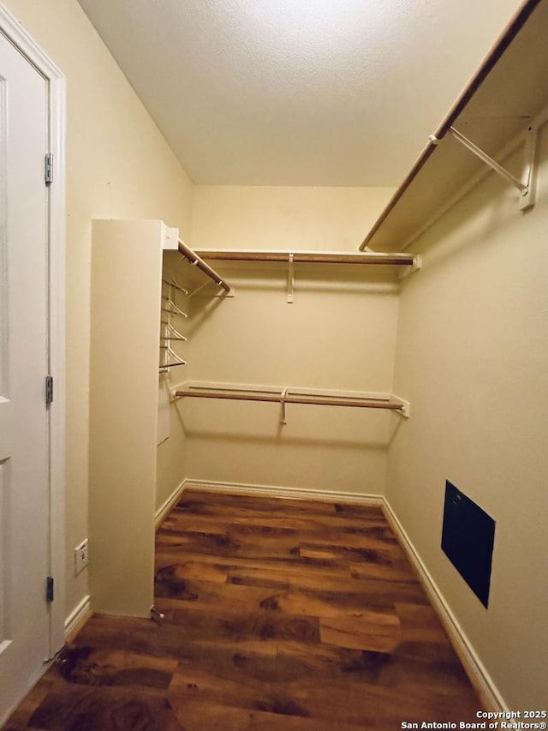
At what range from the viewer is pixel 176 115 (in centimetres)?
165

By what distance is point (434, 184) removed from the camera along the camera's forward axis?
141 centimetres

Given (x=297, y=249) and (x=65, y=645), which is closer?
(x=65, y=645)

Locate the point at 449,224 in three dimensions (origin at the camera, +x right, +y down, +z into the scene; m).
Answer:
(0.98, -0.79, 1.56)

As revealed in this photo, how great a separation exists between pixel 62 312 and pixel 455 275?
1.85 meters

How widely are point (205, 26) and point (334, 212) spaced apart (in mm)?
1385

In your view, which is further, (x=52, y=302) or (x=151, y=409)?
(x=151, y=409)

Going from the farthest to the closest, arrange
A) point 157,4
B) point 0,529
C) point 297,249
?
point 297,249
point 157,4
point 0,529

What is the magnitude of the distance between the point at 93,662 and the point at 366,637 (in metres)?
1.18

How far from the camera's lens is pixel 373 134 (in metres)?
1.71

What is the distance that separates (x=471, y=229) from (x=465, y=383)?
2.45ft

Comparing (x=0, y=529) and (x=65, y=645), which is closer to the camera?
(x=0, y=529)

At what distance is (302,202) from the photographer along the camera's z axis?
2316 millimetres

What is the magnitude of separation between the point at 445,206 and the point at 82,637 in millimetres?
2803

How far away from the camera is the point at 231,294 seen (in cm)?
239

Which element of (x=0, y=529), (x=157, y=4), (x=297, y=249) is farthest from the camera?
(x=297, y=249)

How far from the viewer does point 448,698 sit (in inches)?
41.9

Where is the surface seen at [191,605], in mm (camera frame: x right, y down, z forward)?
(-417, 1211, 1403)

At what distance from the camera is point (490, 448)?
113 centimetres

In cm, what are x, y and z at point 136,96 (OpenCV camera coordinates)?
(-76, -148, 153)

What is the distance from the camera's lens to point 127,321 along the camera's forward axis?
1.29 m

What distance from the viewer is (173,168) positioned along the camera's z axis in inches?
78.5

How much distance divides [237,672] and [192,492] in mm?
1476
